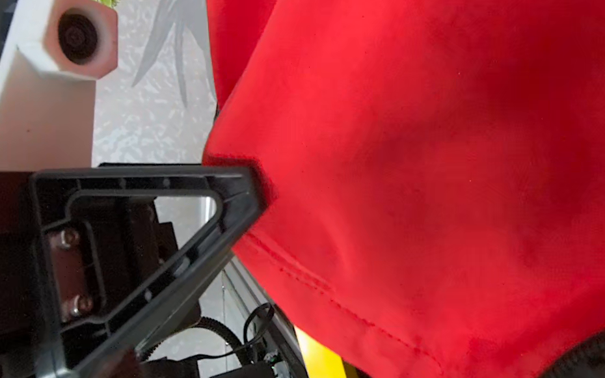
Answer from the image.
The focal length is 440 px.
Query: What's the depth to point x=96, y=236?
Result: 16.6 cm
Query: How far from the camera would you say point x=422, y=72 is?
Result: 10.5 cm
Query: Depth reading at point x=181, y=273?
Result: 15.8 cm
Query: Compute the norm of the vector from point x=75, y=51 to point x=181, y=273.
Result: 10.1 cm
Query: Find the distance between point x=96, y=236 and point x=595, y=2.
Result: 16.5 cm
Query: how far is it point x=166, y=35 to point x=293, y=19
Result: 54.0 cm
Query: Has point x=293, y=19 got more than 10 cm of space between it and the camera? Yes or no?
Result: yes
